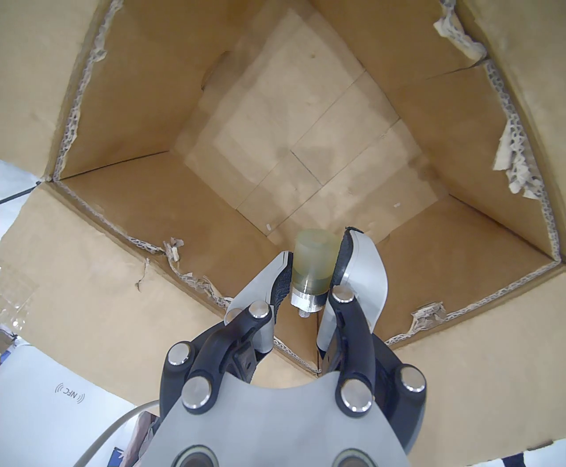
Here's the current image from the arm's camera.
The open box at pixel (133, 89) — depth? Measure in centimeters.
About 14.0 cm.
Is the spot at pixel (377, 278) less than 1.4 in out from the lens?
Nope.
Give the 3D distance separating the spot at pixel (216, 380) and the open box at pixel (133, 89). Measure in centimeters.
Best guess: 18.6 cm.
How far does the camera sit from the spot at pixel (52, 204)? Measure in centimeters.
Depth: 14.4 cm.
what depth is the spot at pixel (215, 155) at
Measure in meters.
0.267 m or so.
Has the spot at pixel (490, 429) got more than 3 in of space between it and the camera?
Yep.
